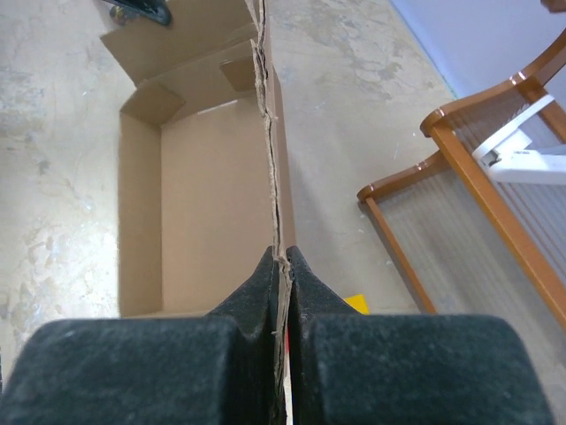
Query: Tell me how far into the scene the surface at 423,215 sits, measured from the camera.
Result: 48.0 cm
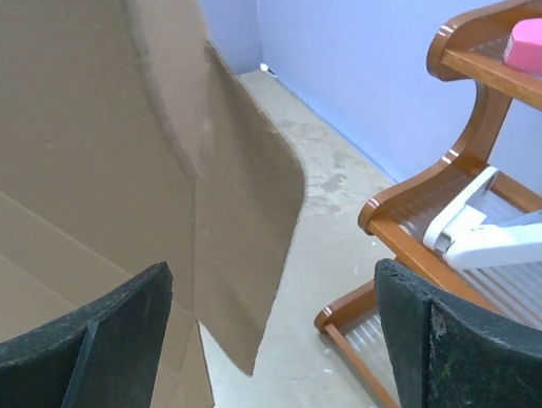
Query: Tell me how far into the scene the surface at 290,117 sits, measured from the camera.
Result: 76.4 cm
